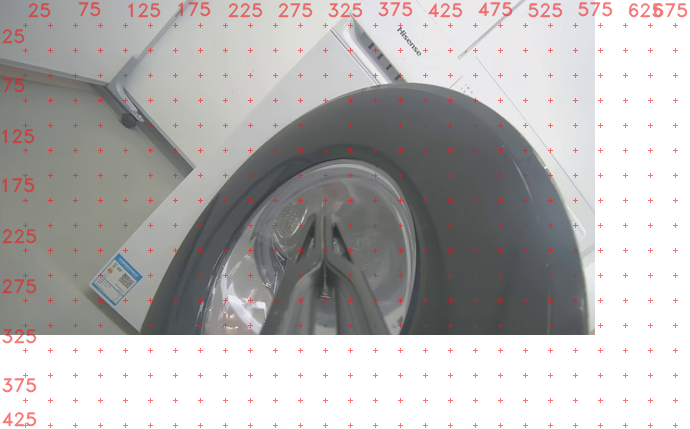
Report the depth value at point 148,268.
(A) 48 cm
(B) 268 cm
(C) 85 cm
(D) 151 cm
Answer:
A
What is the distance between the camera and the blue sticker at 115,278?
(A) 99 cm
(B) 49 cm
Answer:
B
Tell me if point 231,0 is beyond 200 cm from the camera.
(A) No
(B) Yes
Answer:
A
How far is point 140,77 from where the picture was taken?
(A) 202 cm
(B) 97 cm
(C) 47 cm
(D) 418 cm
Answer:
B
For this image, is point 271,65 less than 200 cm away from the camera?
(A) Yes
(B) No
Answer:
A
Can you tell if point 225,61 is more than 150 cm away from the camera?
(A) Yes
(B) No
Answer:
B
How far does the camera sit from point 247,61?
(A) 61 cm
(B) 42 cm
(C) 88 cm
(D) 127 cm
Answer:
C
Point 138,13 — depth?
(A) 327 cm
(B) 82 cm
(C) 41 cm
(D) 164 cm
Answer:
B
